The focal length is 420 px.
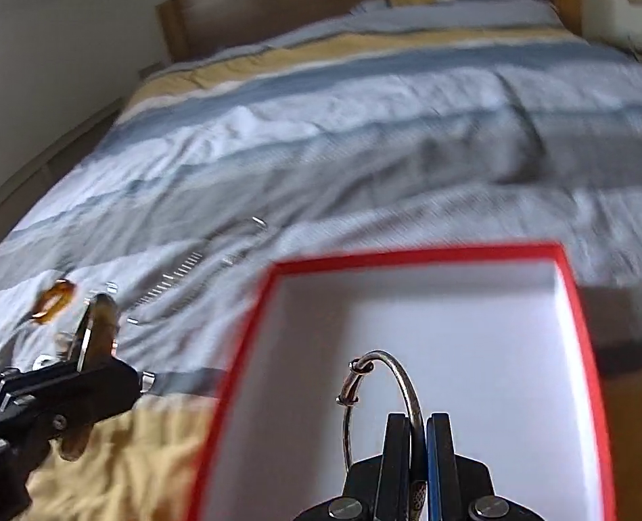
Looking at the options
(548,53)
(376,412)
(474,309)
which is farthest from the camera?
(548,53)

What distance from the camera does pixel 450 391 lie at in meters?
0.224

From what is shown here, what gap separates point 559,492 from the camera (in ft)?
0.512

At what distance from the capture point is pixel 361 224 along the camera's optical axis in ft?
1.244

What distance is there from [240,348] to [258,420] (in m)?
0.047

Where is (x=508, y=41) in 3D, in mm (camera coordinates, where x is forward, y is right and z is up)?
(997, 490, 655)

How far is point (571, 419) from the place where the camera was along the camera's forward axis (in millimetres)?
181

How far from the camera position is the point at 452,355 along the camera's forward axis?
242mm

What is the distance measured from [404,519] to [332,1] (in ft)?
6.124

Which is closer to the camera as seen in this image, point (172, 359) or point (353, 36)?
point (172, 359)

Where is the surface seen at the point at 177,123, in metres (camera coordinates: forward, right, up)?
(1.110, -0.425, 0.396)

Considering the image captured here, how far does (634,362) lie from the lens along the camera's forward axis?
0.614ft

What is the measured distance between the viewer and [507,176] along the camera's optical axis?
1.185ft

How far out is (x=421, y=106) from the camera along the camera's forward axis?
24.39 inches

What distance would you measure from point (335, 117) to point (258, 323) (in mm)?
498

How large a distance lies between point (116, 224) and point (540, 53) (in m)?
0.975

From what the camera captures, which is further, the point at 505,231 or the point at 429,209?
the point at 429,209

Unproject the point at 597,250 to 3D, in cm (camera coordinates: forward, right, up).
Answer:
(26.3, 20.4, 1.3)

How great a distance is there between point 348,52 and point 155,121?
649 millimetres

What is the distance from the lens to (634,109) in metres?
0.461

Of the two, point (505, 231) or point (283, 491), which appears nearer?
point (283, 491)

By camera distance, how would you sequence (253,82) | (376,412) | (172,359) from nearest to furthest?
(376,412) → (172,359) → (253,82)

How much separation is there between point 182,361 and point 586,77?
795 mm
